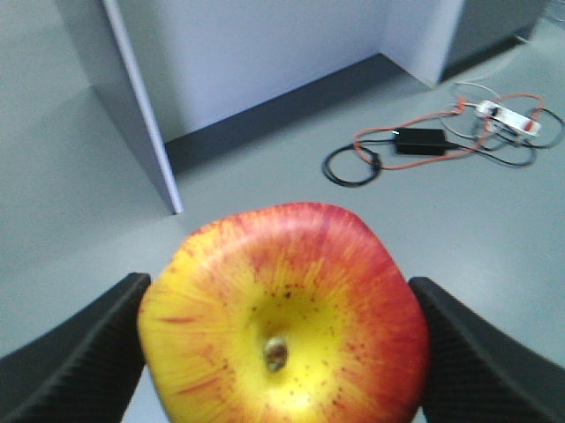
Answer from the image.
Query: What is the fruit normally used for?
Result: It is normally eaten as food.
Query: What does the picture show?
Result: A red and yellow apple is close to the camera between dark gripper fingers, with cables and a black box on a grey floor behind it.
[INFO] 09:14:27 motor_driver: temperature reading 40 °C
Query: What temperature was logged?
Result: 40 °C
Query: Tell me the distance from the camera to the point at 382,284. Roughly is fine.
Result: 99 mm.
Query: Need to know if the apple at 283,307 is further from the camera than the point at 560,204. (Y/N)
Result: N.
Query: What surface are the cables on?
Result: They are lying on a smooth grey floor.
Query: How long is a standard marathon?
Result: A standard marathon is about 42.2 kilometres long.
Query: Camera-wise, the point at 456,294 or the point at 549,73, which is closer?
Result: The point at 456,294, it seems.
